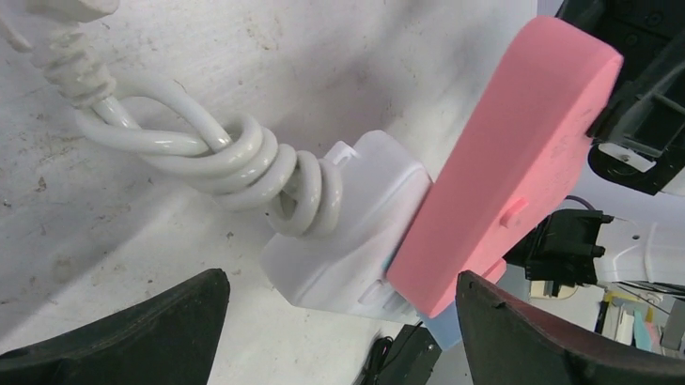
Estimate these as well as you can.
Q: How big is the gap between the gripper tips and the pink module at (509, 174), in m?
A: 0.07
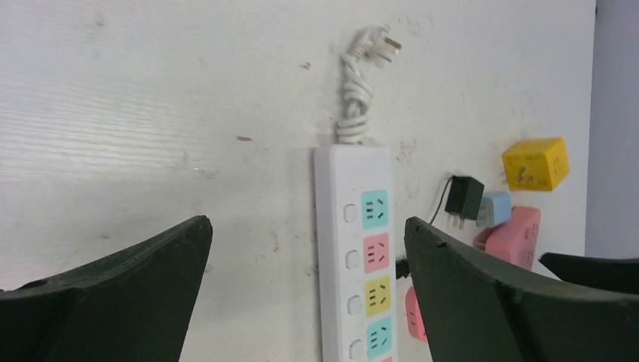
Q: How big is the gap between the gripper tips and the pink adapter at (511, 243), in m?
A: 0.38
